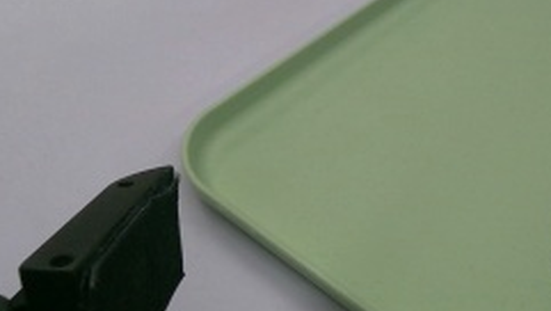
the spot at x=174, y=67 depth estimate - 0.275 metres.
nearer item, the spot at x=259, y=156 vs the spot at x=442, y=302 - The spot at x=442, y=302.
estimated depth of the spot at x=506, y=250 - 0.188 metres.
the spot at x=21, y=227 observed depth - 0.206 metres.
